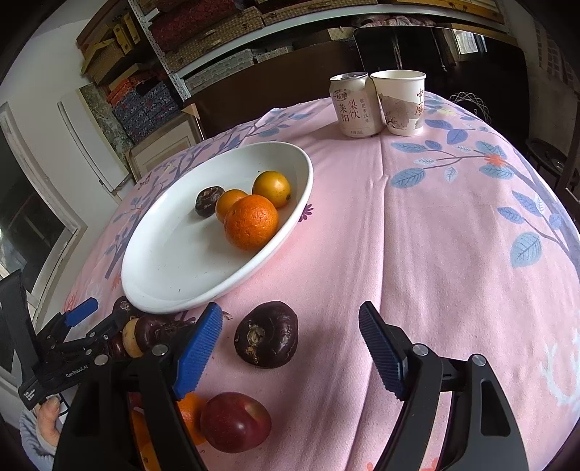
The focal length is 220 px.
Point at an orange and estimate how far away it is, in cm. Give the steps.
Position in the image: (250, 224)
Edge pixels: (233, 244), (269, 201)
Size in pixels = sqrt((269 - 233)**2 + (244 - 201)**2) = 56 px
True size ~ 4.5 cm
Depth = focal length * true size / size in pixels = 220 * 4.5 / 56 = 17.7 cm
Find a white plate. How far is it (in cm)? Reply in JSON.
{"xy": [180, 262], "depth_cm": 22.4}
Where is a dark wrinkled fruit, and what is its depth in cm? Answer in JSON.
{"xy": [266, 336], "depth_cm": 12.7}
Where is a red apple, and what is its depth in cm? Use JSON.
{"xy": [234, 422], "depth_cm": 8.5}
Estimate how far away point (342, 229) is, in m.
0.183
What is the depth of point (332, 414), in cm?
10.0
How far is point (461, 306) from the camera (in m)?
0.106
